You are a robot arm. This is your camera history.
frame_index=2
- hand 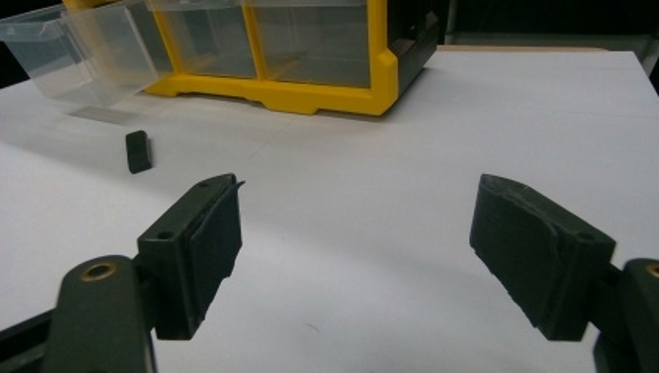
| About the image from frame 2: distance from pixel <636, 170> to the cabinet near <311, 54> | 0.243 m. |
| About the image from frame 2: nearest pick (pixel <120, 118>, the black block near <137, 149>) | The black block near <137, 149>. |
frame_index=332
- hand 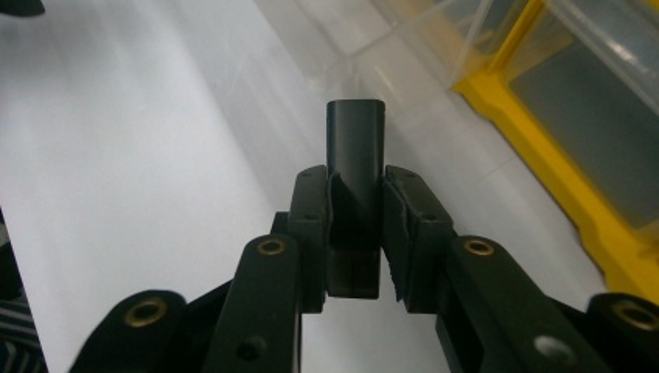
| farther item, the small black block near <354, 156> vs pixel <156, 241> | Pixel <156, 241>. |
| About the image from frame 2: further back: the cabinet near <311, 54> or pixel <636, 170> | The cabinet near <311, 54>. |
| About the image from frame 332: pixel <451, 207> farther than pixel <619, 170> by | 0.047 m. |
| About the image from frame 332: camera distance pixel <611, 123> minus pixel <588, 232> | -0.028 m. |
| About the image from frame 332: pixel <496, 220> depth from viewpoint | 0.198 m. |
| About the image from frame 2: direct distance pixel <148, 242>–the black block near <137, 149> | 0.253 m. |
